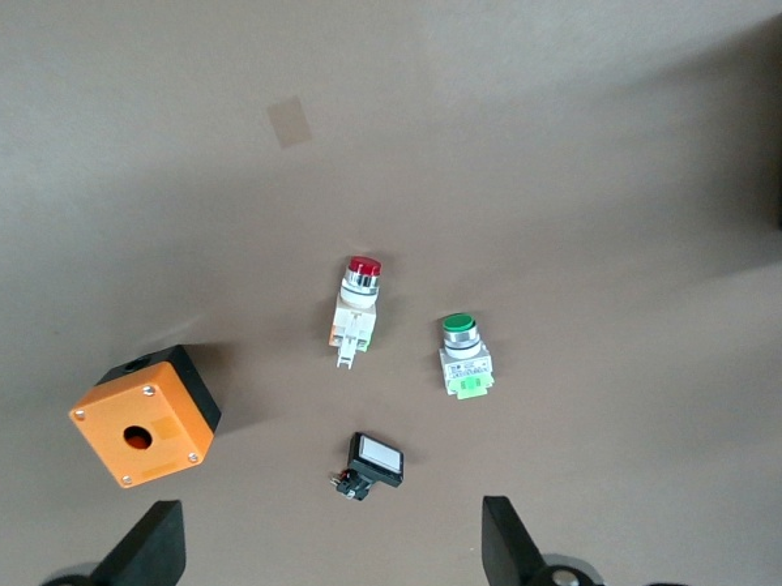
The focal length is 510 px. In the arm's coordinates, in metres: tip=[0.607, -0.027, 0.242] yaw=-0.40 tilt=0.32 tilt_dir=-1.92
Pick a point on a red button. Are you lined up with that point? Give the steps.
Red button: pixel (366, 266)
Spot straight below the gripper: (347, 283)
Offset right in the picture ≈ 0.014 m
Offset up in the picture ≈ 0.011 m
Picture right, in the arm's axes = (cos(yaw), sin(yaw)) = (cos(-0.40), sin(-0.40)) = (0.921, -0.389)
Picture up, in the arm's axes = (-sin(yaw), cos(yaw)) = (0.389, 0.921)
Move = offset right · picture right + offset up · picture up = 0.014 · (0.921, -0.389) + 0.011 · (0.389, 0.921) = (0.017, 0.005) m
New position = tip + move = (0.607, -0.027) + (0.017, 0.005) = (0.624, -0.022) m
Length of the move = √(0.017² + 0.005²) = 0.018 m
Lined up (within 0.02 m)? 0.018 < 0.02, so yes
